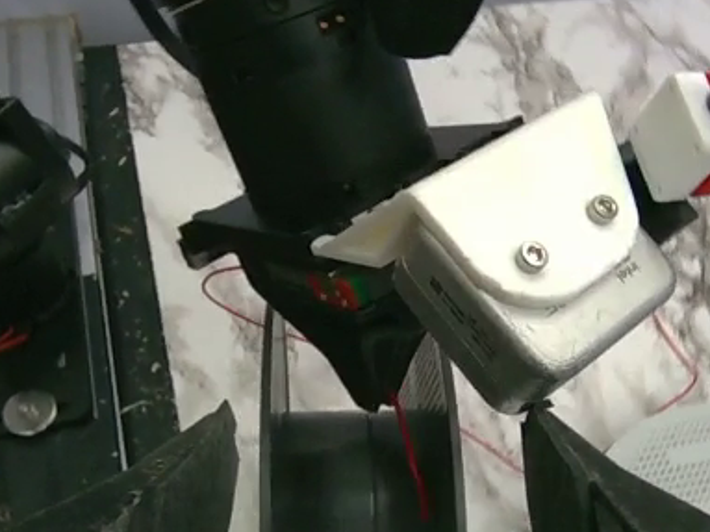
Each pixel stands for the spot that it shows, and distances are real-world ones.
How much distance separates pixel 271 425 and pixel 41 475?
0.772 ft

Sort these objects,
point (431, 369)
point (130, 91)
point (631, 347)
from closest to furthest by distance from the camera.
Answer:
point (431, 369) → point (631, 347) → point (130, 91)

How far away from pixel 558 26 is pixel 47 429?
0.57 meters

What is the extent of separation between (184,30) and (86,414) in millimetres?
310

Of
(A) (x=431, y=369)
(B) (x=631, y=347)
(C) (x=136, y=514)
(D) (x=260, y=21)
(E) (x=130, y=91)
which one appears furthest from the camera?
(E) (x=130, y=91)

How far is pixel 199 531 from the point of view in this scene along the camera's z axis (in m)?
0.12

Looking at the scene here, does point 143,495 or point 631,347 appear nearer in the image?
point 143,495

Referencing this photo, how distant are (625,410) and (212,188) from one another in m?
0.34

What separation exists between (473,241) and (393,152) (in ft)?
0.23

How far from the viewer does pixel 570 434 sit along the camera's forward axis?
0.12m

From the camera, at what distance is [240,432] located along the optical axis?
443 millimetres

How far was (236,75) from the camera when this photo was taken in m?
0.19

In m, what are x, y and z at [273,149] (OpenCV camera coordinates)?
(-0.021, -0.030, 0.196)

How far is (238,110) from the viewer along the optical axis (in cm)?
19.7

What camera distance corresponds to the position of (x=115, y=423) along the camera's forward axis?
44.5cm

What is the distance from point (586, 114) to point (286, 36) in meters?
0.08

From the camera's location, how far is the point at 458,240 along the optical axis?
0.13m

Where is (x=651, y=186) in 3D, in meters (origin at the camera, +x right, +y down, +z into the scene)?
(0.059, -0.016, 0.143)

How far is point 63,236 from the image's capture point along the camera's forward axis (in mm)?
507

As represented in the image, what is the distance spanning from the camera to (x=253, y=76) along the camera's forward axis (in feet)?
0.62

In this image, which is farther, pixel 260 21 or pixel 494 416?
pixel 494 416

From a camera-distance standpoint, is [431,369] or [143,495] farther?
[431,369]

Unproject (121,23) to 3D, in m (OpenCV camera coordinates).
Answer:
(-0.208, -0.216, 0.688)
